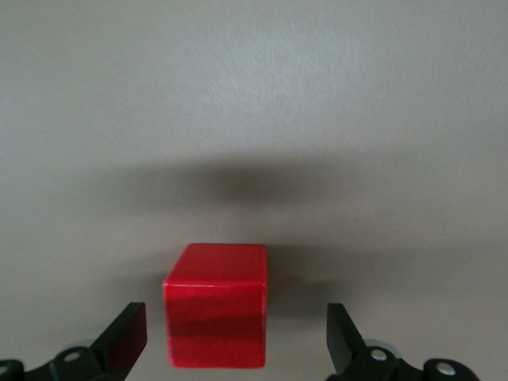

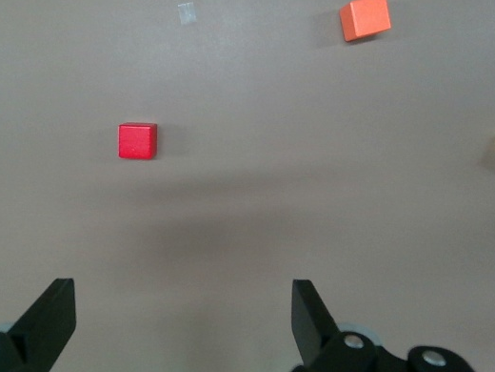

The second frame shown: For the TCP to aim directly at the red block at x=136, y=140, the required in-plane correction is 9 centimeters to the left and 4 centimeters up.
